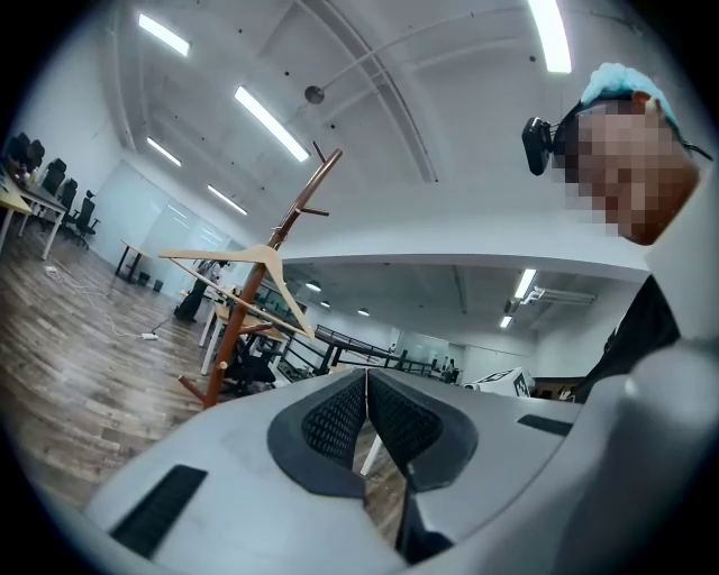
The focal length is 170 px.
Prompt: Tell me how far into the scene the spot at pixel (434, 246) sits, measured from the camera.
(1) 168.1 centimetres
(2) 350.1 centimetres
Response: 1

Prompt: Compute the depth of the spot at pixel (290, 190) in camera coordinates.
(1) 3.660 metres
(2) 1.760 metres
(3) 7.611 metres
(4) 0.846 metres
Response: 1

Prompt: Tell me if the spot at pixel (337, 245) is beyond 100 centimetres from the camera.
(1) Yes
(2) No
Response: 1

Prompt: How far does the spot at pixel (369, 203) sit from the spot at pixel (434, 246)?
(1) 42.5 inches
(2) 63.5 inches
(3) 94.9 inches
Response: 2

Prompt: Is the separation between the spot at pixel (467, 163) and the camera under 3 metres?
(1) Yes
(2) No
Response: 1

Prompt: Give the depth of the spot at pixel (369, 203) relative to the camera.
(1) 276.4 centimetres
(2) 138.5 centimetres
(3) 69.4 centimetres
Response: 1

